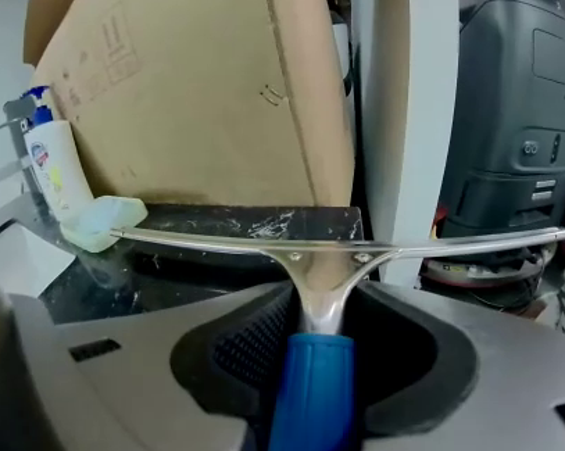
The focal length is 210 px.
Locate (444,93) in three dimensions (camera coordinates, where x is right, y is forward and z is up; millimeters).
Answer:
(295, 261, 232)

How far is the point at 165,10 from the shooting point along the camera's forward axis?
0.10 meters

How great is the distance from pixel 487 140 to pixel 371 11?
24.92 inches

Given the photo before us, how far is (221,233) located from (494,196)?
717 mm

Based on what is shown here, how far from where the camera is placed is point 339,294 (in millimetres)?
105

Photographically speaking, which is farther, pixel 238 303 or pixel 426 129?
pixel 426 129

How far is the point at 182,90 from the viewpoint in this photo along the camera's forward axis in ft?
0.52

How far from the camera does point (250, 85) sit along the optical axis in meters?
0.14

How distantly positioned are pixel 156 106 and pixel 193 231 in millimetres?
131

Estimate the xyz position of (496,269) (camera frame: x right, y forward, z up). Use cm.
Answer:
(73.6, 53.1, -20.8)

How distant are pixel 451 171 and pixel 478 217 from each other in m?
0.17

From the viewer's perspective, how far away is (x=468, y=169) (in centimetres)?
45.1

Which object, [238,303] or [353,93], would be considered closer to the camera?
[238,303]

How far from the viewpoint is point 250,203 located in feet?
0.80

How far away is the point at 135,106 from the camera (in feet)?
0.58

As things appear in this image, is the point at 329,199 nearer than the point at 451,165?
Yes

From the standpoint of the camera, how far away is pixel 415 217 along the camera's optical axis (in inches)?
17.31

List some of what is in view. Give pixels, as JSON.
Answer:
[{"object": "blade", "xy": [336, 249]}, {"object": "blue handle", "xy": [311, 403]}]
